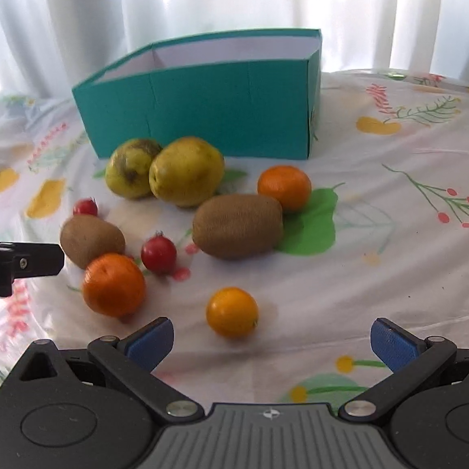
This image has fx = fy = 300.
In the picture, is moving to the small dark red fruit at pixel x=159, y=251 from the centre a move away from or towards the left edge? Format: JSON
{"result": "towards"}
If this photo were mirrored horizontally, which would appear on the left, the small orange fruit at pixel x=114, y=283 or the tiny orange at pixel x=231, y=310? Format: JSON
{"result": "the tiny orange"}
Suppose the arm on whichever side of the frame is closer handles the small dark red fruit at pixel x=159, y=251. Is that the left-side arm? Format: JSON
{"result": "yes"}
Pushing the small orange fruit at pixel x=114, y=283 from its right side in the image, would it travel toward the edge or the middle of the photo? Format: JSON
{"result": "the edge"}
